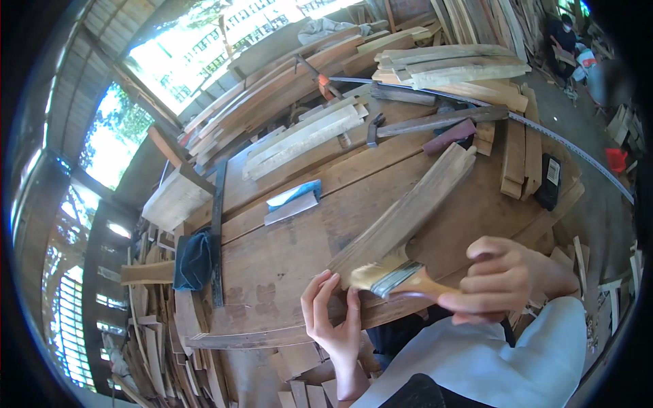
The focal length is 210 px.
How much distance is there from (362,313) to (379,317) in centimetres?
2.6

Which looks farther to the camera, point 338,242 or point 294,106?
point 294,106

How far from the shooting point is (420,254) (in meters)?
0.270

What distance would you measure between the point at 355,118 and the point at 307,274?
31.4 cm

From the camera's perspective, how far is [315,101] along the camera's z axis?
747 mm

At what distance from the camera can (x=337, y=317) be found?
28.8cm

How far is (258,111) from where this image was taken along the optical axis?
0.725 m

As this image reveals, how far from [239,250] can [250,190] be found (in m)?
0.147

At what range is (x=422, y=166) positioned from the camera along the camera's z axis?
32.7cm

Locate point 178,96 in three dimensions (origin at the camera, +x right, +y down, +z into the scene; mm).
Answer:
(-4565, -3124, 4340)

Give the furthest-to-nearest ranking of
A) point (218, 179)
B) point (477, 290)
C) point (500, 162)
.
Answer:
point (218, 179)
point (500, 162)
point (477, 290)

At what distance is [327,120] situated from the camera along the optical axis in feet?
1.365

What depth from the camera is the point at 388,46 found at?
0.631 meters

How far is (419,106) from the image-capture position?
15.26 inches

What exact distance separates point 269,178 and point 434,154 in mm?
347

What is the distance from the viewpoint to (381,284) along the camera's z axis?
0.228 meters

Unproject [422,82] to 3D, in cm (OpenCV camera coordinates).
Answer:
(15.9, -21.1, 29.8)

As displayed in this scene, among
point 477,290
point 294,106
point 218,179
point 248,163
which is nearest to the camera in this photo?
point 477,290

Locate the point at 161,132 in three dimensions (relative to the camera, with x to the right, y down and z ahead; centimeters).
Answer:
(-212.9, -87.3, 184.3)

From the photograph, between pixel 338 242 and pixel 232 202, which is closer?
pixel 338 242

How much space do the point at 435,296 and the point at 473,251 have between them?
5.9 cm

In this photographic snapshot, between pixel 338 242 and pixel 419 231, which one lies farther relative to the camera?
pixel 338 242

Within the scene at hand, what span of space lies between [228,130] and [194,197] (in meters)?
0.376
